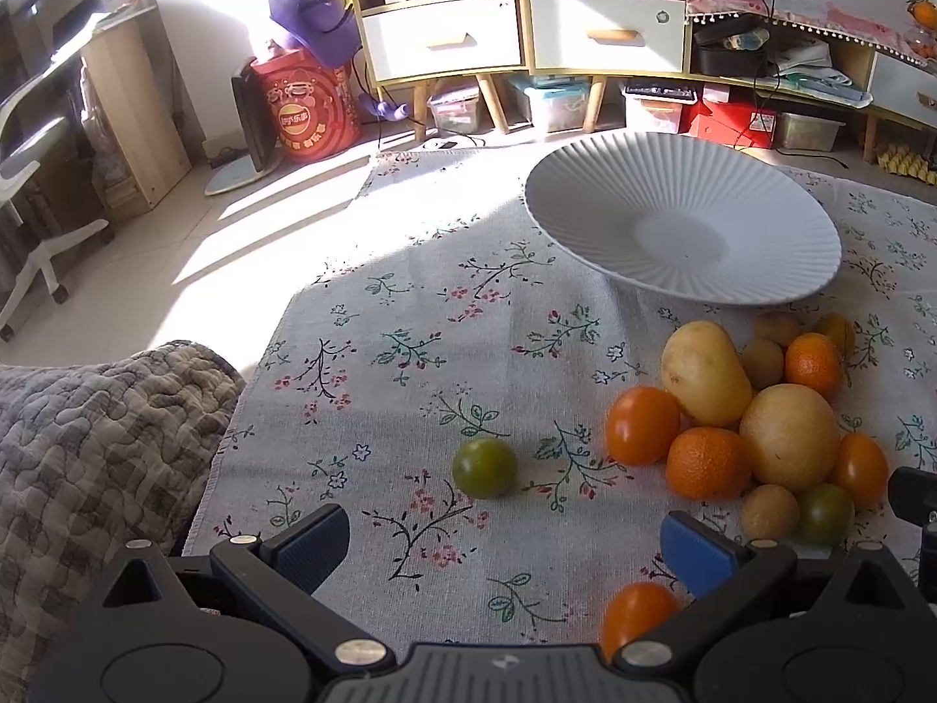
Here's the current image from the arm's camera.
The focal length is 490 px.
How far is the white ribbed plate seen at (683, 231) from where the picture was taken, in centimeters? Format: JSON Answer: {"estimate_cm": 30.4}
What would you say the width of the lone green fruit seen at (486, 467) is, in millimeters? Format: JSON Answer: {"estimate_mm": 27}
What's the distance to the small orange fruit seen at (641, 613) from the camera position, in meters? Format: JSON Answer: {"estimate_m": 0.149}
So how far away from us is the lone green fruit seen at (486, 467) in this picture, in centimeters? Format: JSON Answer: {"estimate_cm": 19.4}
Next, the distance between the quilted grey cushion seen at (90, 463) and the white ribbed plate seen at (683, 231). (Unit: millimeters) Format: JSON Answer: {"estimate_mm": 398}
